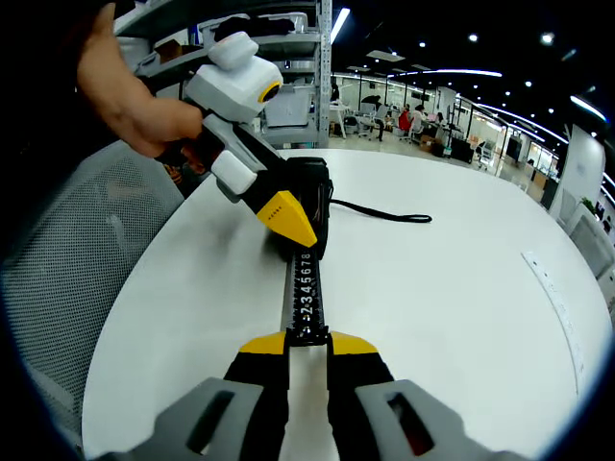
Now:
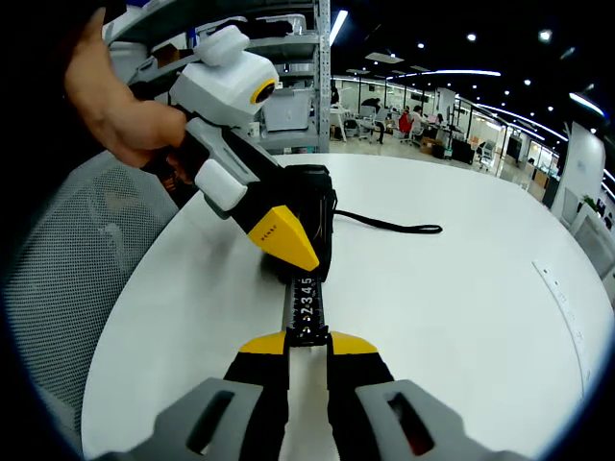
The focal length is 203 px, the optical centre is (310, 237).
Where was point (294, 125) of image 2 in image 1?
[294, 121]
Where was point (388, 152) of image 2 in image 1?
[387, 149]
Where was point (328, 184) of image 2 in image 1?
[325, 174]
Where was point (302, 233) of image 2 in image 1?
[303, 214]
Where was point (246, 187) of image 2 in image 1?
[256, 175]
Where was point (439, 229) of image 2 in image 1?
[429, 218]
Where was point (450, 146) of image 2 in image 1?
[449, 145]
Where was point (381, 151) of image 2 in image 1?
[381, 148]
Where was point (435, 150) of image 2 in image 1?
[435, 148]
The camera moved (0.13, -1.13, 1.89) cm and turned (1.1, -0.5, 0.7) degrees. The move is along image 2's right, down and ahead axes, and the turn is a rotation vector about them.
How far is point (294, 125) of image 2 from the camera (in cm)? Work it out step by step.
In image 1: (294, 121)
Lens distortion: too large to triangulate
Depth: about 105.9 cm
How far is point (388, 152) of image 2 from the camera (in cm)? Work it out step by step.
In image 1: (387, 149)
Lens distortion: too large to triangulate
Depth: about 342.7 cm
